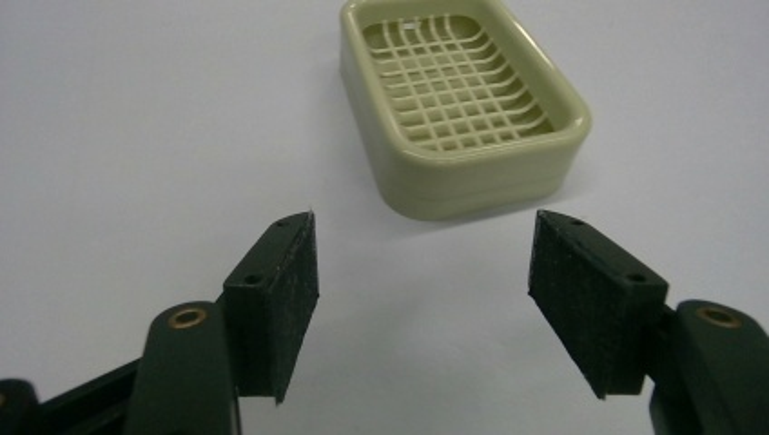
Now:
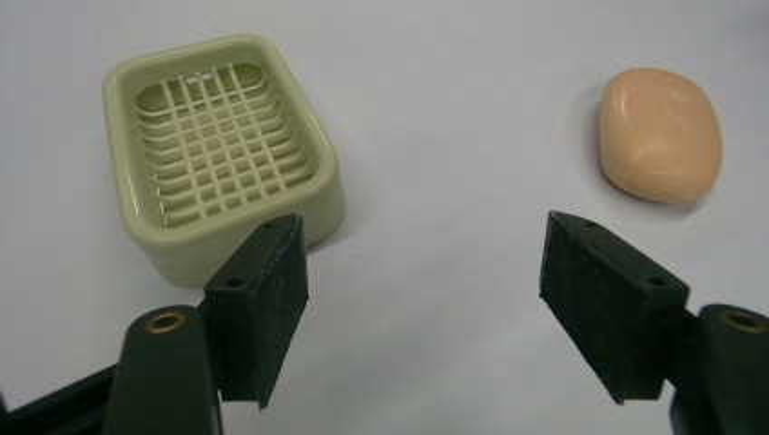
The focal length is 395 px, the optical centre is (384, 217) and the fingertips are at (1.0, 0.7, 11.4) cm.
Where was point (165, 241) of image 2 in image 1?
[422, 159]
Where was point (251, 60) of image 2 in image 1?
[468, 12]
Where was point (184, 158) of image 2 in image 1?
[411, 94]
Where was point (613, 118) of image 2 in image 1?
out of view
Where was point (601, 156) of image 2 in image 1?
out of view
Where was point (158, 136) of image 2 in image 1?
[383, 71]
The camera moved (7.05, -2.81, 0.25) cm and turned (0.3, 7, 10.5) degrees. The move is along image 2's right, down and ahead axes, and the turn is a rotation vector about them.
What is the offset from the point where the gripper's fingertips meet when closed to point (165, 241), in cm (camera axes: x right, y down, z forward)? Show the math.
In image 1: (422, 159)
Lens distortion: small
With the camera's turn undone = (422, 159) rotated by (-0.3, -7, -10.5) degrees = (363, 160)
Parallax in x = 363 - 165 = 198 px
Pixels from centre = 363 - 384 = -21 px
Depth = (focal length · move right - pixels from centre · move ahead) / parallax = (395 · 7.05 - (-21) · 0.25) / 198 = (2784.75 - (-5.25)) / 198 = 2790 / 198 = 14.1 cm
Right of the camera = (x - centre x) · depth / focal length = (165 - 384) · 14.1 / 395 = -7.8 cm
Down from the camera = (y - centre y) · depth / focal length = (241 - 217) · 14.1 / 395 = 0.9 cm
From the fingertips = (right, down, depth) - fingertips = (-7.8, 0.9, 14.1) - (1.0, 0.7, 11.4) = (-8.8, 0.2, 2.7) cm
Would the fingertips close on that exact spot? no
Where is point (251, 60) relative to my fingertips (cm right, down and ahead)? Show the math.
In image 1: (468, 12)
Lens distortion: small
With the camera's turn undone = (468, 12) rotated by (-0.3, -7, -10.5) degrees = (381, 10)
Parallax in x = 381 - 251 = 130 px
Pixels from centre = 381 - 384 = -3 px
Depth = (focal length · move right - pixels from centre · move ahead) / parallax = (395 · 7.05 - (-3) · 0.25) / 130 = (2784.75 - (-0.75)) / 130 = 2785.5 / 130 = 21.4 cm
Right of the camera = (x - centre x) · depth / focal length = (251 - 384) · 21.4 / 395 = -7.2 cm
Down from the camera = (y - centre y) · depth / focal length = (60 - 217) · 21.4 / 395 = -8.5 cm
From the fingertips = (right, down, depth) - fingertips = (-7.2, -8.5, 21.4) - (1.0, 0.7, 11.4) = (-8.2, -9.2, 10.0) cm
Would the fingertips close on that exact spot? no
